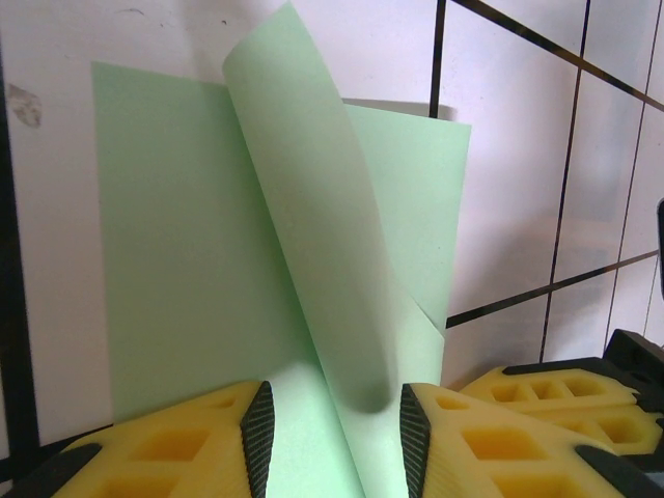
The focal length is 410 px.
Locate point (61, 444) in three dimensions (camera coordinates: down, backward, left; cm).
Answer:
(3.3, -6.9, 4.6)

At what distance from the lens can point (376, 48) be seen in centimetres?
10.0

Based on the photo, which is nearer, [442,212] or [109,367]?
[109,367]

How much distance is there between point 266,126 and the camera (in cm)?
7.9

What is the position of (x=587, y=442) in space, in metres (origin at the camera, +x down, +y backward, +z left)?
(0.030, -0.064, -0.041)

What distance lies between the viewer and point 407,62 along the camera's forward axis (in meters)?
0.108

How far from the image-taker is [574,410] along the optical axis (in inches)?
4.93

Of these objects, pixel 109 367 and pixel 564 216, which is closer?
pixel 109 367

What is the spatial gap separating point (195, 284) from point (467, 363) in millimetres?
112

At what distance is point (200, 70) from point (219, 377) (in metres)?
0.061

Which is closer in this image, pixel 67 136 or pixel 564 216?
pixel 67 136

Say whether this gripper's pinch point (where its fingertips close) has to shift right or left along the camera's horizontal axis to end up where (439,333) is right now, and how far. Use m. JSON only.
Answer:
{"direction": "right", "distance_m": 0.035}

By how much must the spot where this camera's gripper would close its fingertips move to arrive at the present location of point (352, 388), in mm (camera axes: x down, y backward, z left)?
(0, -9, -4)

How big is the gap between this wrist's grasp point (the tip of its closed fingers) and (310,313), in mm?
21

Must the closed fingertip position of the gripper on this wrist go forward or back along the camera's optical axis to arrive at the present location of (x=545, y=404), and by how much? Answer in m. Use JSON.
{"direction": "forward", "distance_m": 0.035}

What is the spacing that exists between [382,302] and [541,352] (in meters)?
0.136

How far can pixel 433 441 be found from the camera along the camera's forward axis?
2.66 inches

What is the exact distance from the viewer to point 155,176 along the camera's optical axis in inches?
2.83

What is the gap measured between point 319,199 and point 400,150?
3.5 cm

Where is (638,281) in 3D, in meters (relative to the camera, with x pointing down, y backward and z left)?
(0.022, -0.295, -0.224)

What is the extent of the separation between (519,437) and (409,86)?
0.087 metres

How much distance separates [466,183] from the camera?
0.134 meters

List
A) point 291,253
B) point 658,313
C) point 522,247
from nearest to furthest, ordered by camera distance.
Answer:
point 291,253
point 522,247
point 658,313

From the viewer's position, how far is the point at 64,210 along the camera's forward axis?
2.52 inches

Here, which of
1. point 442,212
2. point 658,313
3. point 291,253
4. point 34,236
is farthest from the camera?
point 658,313

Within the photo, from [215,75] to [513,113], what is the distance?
0.113 m

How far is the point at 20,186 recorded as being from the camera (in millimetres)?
60
